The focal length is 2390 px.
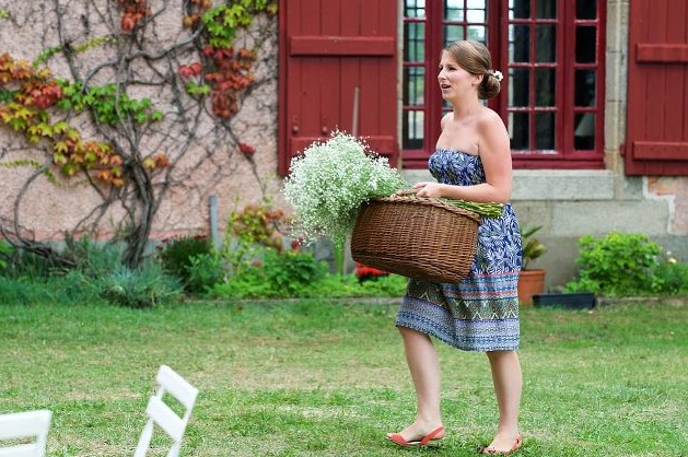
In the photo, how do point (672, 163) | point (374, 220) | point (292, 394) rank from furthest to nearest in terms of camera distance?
point (672, 163) → point (292, 394) → point (374, 220)

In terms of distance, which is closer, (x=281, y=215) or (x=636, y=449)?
(x=636, y=449)

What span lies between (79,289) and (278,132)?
88.4 inches

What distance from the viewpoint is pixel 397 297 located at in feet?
56.3

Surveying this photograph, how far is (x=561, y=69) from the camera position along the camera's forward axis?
18967 millimetres

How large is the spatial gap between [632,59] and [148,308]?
179 inches

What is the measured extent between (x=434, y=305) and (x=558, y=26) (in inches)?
400

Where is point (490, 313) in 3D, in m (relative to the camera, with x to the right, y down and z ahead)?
(0.54, 0.31, 8.84)

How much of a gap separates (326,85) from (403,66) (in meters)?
0.92

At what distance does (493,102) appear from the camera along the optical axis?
18.9 meters

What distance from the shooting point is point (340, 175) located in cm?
873

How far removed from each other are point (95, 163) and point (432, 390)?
29.8 ft

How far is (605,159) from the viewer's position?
18809 millimetres

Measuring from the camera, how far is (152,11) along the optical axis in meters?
17.9

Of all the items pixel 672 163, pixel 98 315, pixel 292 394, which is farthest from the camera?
pixel 672 163

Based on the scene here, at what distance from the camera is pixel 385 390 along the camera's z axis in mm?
11494

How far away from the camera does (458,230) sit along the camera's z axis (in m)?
8.51

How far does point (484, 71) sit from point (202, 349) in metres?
5.14

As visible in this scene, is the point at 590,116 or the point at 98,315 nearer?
the point at 98,315

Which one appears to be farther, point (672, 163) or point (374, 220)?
point (672, 163)

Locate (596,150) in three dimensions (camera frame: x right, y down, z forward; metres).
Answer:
(2.01, -0.62, 19.02)

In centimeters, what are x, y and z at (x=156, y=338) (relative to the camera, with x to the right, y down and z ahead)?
(-113, 66, 1442)

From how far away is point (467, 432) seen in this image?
9.77 metres
